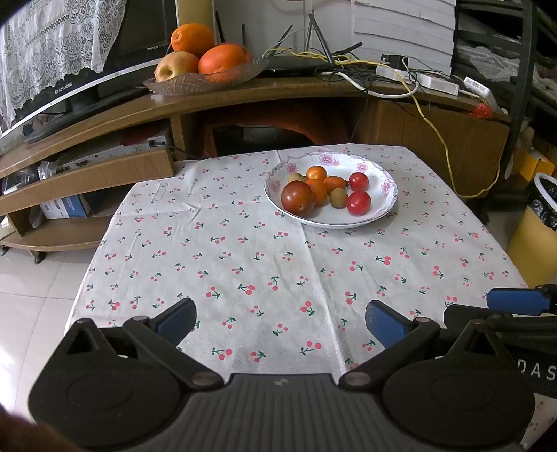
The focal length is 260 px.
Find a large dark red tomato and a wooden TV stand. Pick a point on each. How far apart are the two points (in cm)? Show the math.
Large dark red tomato: pixel (296, 196), depth ~ 30.2 cm
Wooden TV stand: pixel (68, 233), depth ~ 56.0 cm
Gap in the image plane ~ 62.6 cm
Depth gap = 56.0 - 30.2 = 25.8 cm
Straight-line distance = sqrt(gap in the image plane**2 + depth gap**2) = sqrt(62.6**2 + 25.8**2) = 67.7 cm
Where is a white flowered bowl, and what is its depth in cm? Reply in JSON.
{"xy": [383, 192], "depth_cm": 34.1}
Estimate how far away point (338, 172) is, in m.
0.396
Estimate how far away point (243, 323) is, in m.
0.237
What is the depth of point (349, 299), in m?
0.249
